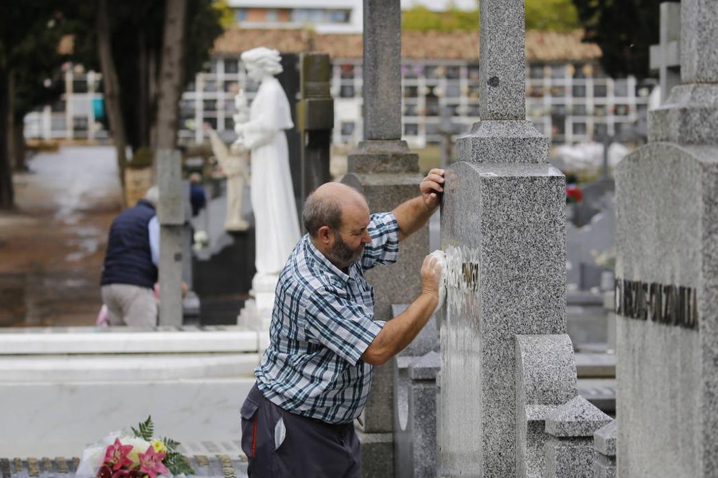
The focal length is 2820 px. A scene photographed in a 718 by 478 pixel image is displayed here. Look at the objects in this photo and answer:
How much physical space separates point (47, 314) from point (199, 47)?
26.4 meters

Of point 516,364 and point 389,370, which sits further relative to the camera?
point 389,370

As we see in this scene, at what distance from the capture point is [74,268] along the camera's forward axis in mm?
47999

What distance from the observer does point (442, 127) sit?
2460 inches

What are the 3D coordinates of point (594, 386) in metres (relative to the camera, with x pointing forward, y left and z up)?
(17.42, -1.45, -0.91)

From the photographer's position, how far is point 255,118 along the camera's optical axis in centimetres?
2219

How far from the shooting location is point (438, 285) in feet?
31.5

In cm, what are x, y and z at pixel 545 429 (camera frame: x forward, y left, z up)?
(894, -59, -60)

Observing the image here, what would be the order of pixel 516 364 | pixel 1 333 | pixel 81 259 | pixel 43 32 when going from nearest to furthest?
pixel 516 364 → pixel 1 333 → pixel 81 259 → pixel 43 32

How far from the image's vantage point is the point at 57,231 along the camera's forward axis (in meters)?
61.6

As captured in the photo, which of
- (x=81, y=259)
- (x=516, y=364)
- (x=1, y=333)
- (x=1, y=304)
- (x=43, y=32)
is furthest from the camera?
(x=43, y=32)

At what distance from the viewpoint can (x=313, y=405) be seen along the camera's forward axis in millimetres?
9759

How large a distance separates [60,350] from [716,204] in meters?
10.7

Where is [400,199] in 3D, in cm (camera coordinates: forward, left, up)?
(1350, -20, 19)

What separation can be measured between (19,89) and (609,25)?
33.6m

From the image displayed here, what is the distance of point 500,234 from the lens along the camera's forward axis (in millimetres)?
9236

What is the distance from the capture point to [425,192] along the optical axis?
34.5 ft

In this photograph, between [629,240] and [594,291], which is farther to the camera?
[594,291]

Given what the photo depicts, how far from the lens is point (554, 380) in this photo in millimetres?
9060

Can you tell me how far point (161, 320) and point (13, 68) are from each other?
41.2m

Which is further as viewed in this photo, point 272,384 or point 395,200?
point 395,200

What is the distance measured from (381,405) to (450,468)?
3.56 m

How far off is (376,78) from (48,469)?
2621mm
